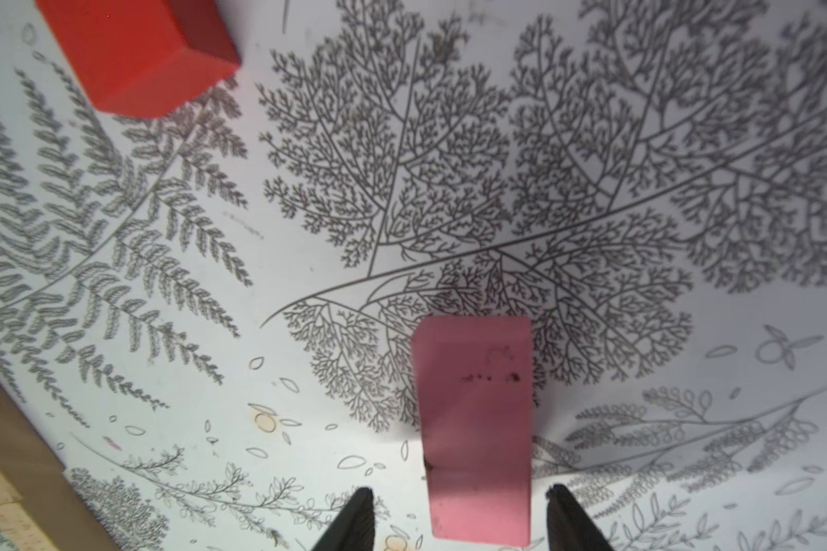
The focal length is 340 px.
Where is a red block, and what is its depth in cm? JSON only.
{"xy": [149, 52], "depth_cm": 7.1}
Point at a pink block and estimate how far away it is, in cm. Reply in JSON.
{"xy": [470, 355], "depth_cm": 7.7}
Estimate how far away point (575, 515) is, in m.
0.082
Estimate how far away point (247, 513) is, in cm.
13.8
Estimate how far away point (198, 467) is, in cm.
13.4
